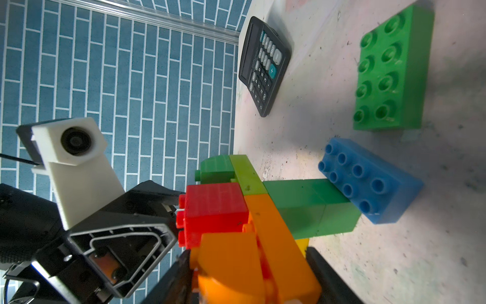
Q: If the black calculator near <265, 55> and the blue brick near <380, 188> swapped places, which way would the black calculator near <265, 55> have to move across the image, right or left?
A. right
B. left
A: A
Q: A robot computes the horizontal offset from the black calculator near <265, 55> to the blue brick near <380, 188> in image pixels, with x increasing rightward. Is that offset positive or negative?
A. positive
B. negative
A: A
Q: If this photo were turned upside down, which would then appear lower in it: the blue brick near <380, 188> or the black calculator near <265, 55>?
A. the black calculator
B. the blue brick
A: A
